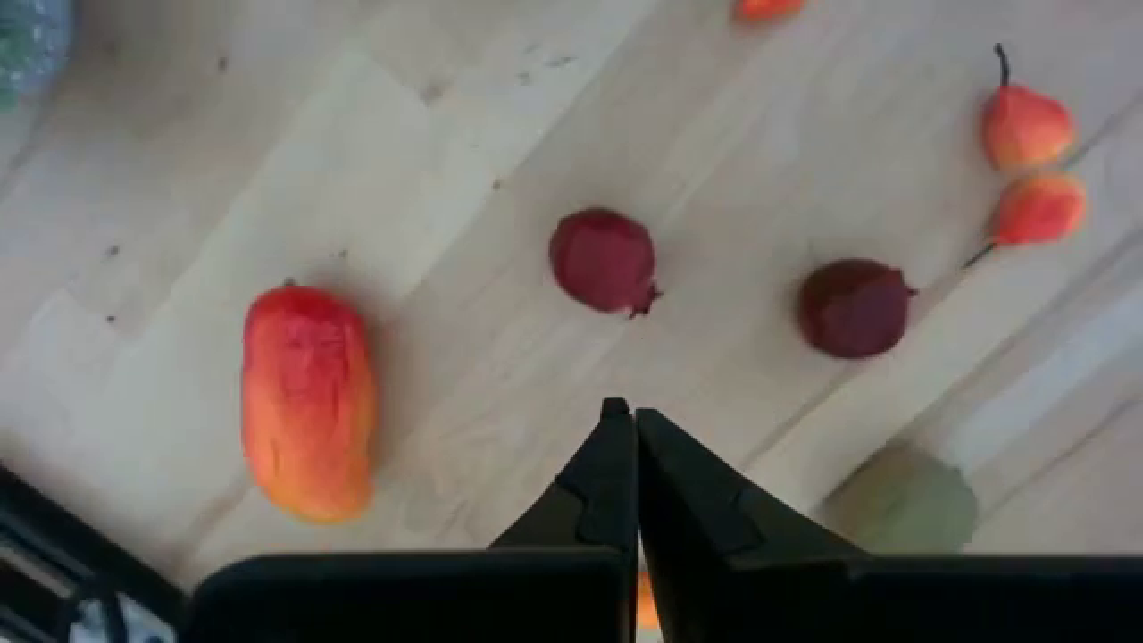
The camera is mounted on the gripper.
(1) Quick one: depth of the orange-red mango at <308, 397>? If something is missing from the image, reply "unknown".
Solution: about 25.9 centimeters
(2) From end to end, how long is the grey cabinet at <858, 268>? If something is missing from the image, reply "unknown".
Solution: unknown
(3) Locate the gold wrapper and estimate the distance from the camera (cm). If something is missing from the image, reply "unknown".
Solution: unknown
